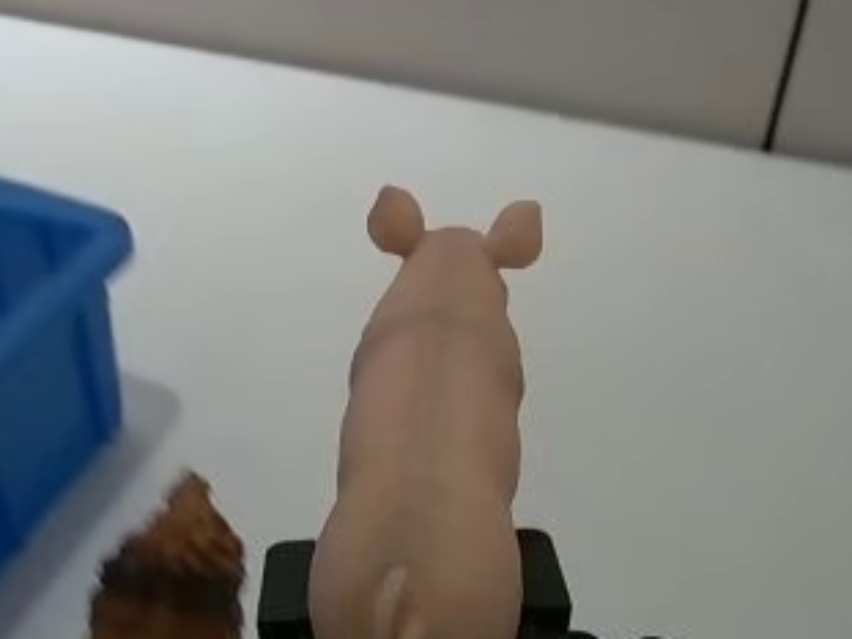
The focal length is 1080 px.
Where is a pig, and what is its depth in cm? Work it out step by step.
Location: (417, 577)
Opposite edges: (338, 466), (515, 484)
Size in the image = √((515 - 338)² + (484 - 466)²) = 178 px
Real size ≈ 2.7 cm
Distance from the camera = focal length · real size / size in the image = 1080 · 2.7 / 178 = 16.4 cm
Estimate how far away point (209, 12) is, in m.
0.561
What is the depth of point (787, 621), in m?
0.294
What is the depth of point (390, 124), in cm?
50.8
